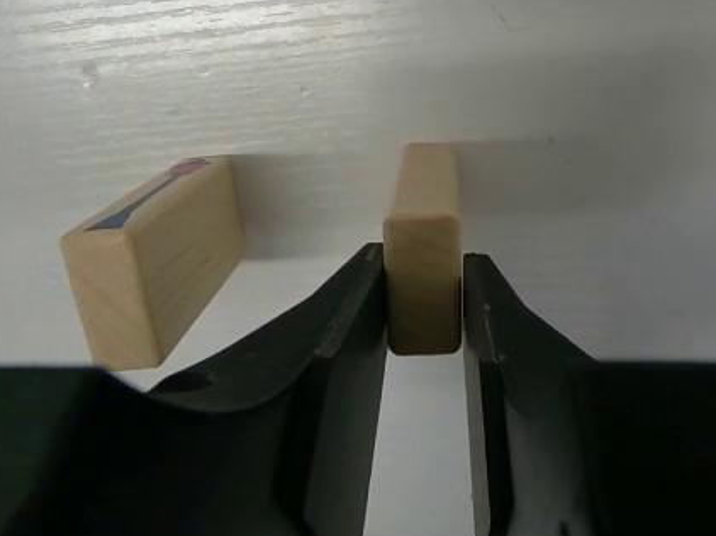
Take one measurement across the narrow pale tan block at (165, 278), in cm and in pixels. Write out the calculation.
Real size ≈ 3.4 cm
Endpoints: (140, 187), (181, 334)
Size in the image = √((181 − 140)² + (334 − 187)²) = 153 px
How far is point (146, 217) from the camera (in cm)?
13.3
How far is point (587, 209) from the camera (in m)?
0.186
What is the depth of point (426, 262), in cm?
12.8
